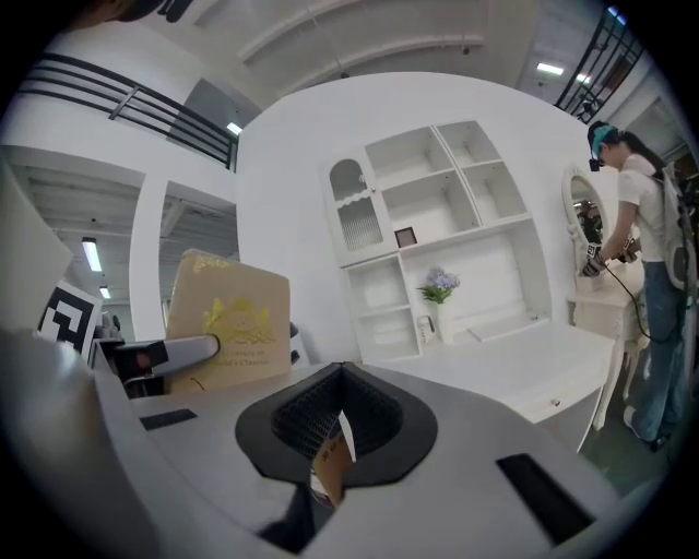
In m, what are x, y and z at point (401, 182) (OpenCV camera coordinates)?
(0.261, -0.472, 0.721)

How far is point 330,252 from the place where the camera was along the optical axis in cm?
110.9

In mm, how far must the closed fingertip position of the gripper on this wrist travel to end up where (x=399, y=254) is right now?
687

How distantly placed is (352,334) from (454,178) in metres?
1.079

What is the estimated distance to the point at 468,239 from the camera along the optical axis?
793 millimetres

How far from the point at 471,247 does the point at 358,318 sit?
0.762m

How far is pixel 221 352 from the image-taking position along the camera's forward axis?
15.3 cm

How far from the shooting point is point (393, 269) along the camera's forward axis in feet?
3.211

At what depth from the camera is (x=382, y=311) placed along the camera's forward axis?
2.493 ft

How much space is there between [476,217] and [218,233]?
286.3 cm

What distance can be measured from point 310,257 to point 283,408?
3.782ft

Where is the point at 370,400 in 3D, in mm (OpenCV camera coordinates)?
(12, 62, 73)

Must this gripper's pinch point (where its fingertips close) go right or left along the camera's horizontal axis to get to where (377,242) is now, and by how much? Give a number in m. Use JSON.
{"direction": "right", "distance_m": 0.143}

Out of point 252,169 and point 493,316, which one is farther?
point 252,169

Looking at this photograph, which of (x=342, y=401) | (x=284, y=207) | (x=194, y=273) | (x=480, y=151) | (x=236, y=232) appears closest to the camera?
(x=342, y=401)

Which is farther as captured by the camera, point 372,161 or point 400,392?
point 372,161

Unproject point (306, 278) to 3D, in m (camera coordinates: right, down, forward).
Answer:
(-0.303, -0.001, 1.176)

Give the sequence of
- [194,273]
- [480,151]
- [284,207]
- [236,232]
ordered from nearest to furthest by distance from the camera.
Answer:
1. [194,273]
2. [480,151]
3. [284,207]
4. [236,232]

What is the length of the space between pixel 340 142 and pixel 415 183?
0.813 m

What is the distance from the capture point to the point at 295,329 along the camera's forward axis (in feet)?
3.273

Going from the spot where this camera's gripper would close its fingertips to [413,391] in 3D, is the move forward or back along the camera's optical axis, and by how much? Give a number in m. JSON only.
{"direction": "back", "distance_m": 0.039}

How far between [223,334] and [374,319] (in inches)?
36.42

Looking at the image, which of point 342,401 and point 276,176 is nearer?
point 342,401

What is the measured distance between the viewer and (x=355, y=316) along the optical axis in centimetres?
79.9

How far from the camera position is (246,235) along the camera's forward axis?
1443 mm

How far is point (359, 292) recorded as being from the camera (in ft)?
3.028

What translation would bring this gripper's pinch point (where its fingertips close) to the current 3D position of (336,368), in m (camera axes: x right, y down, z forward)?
(0.000, 0.005, -0.008)
